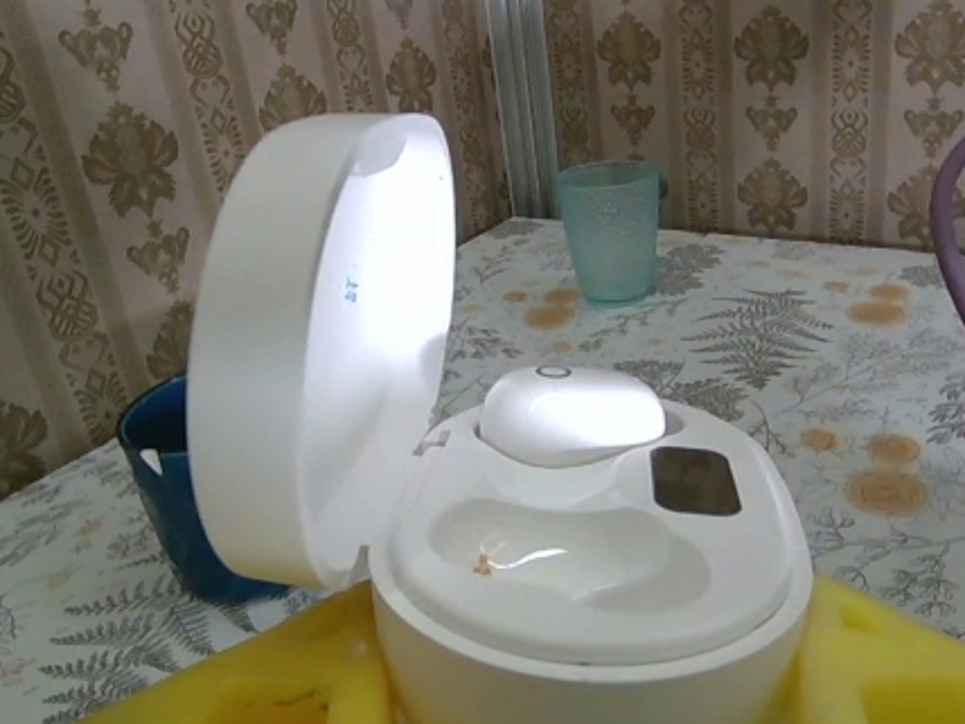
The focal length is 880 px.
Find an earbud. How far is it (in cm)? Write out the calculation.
Position in the image: (553, 418)
Endpoints: (482, 412), (664, 426)
Apparent span = √((664 - 482)² + (426 - 412)²) = 183 px
True span ≈ 1.9 cm
Depth = focal length · true span / apparent span = 880 · 1.9 / 183 = 9.1 cm
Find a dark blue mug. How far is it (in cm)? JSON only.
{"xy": [152, 425], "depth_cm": 40.8}
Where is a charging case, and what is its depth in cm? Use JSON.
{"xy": [591, 621], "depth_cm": 6.4}
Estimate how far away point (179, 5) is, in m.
0.579
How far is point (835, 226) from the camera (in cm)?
81.3
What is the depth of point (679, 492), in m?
0.084
